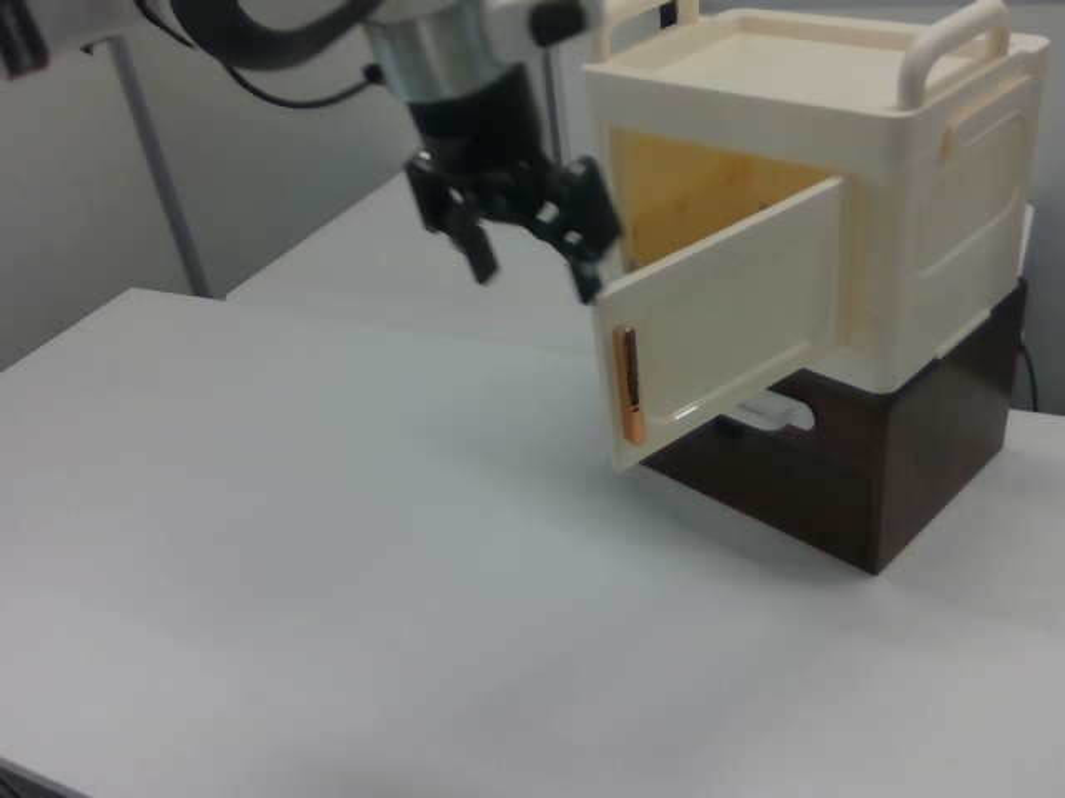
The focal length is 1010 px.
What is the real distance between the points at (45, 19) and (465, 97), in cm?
22.4
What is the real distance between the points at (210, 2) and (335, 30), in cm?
6.0
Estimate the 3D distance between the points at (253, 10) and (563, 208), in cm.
23.8
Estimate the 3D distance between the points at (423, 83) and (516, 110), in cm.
5.9
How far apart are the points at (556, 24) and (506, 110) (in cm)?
5.5
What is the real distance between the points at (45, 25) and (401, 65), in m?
0.185
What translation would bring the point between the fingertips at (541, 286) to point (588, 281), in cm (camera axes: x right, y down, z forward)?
3.0, 0.2, -4.4
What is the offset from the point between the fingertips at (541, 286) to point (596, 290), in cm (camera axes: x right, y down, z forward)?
3.5, 0.7, -4.3
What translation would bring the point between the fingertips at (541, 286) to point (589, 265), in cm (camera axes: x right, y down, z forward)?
3.0, -0.7, -5.8
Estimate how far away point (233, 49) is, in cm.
47.8
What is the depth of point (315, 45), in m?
0.497
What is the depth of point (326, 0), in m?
0.477
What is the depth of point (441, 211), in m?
0.704
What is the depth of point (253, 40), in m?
0.475
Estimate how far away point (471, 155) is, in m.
0.588
